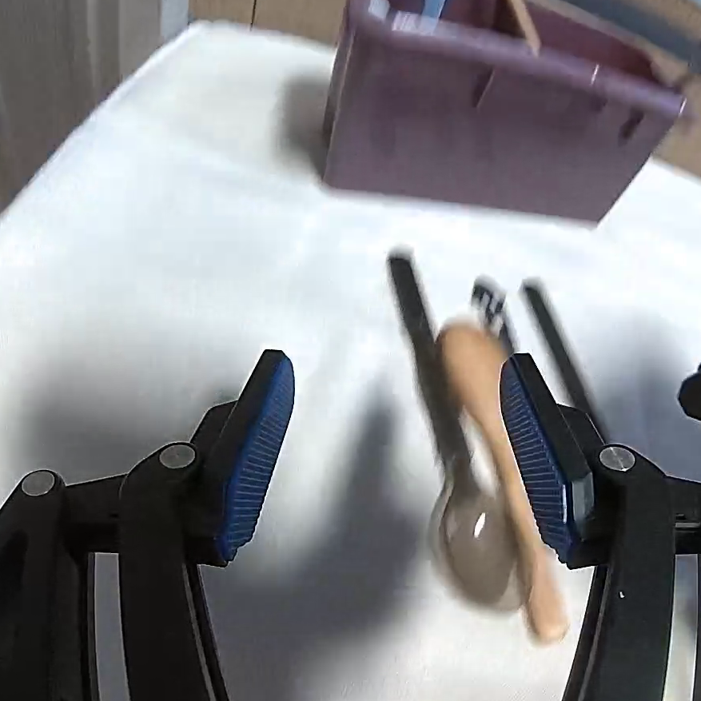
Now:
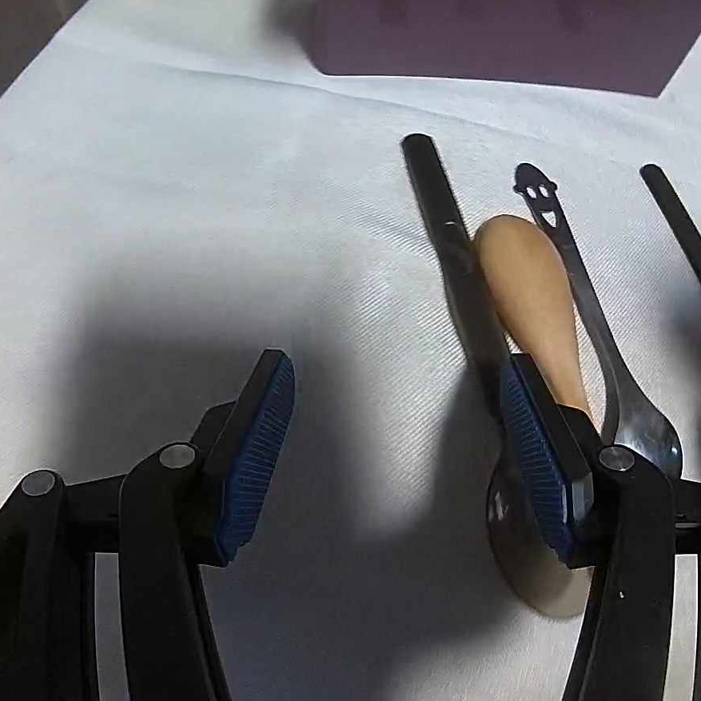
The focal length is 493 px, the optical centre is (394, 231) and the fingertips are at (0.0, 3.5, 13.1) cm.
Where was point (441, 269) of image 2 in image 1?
[411, 356]
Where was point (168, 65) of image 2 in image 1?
[199, 161]
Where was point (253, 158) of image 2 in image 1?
[265, 256]
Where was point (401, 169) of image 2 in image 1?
[385, 278]
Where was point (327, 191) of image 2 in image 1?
[323, 289]
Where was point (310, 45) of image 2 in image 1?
[319, 162]
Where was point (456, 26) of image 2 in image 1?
[441, 162]
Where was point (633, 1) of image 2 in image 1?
[580, 153]
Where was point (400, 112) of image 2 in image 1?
[388, 229]
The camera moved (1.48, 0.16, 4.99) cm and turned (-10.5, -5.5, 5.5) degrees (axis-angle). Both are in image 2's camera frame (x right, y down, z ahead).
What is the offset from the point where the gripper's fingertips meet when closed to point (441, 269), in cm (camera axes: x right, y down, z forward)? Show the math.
Match in image 1: (411, 356)
Lens distortion: small
Without the rotation = (411, 356) rotated by (10.5, 5.5, -5.5) degrees = (465, 259)
Shift in x = 465 - 441 = 24 px
Pixels from centre = 465 - 394 = 71 px
Depth = (focal length * move right - pixels from centre * move ahead) / shift = (493 * 1.48 - 71 * 4.99) / 24 = (729.64 - 354.29) / 24 = 375.35 / 24 = 15.6 cm
Right of the camera = (x - centre x) * depth / focal length = (441 - 394) * 15.6 / 493 = 1.5 cm
Down from the camera = (y - centre y) * depth / focal length = (269 - 231) * 15.6 / 493 = 1.2 cm
From the fingertips = (right, down, depth) - fingertips = (1.5, 1.2, 15.6) - (0.0, 3.5, 13.1) = (1.5, -2.3, 2.5) cm
Is that point where the fingertips would close? no
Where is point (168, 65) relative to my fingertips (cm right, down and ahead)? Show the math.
Match in image 1: (199, 161)
Lens distortion: too large to triangulate
Depth ~ 19.0 cm
Right of the camera ~ -9.9 cm
Down from the camera ~ -7.2 cm
From the fingertips = (right, down, depth) - fingertips = (-9.9, -7.2, 19.0) - (0.0, 3.5, 13.1) = (-9.9, -10.7, 5.9) cm
Is that point where the fingertips would close? no
